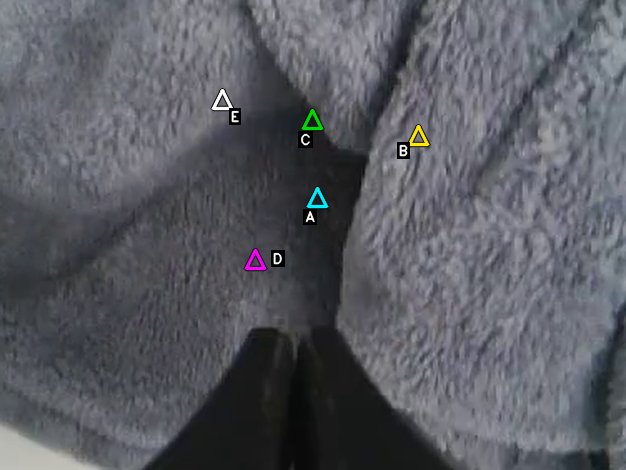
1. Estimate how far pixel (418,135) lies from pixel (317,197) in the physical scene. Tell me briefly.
It's about 64 millimetres.
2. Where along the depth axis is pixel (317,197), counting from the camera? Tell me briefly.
It's 223 millimetres away.
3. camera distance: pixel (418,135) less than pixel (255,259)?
Yep
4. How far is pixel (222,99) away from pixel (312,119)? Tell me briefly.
Close to 27 millimetres.
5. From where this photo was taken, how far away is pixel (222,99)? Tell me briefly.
Estimated at 204 millimetres.
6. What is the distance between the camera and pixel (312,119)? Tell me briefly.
Looks like 219 millimetres.
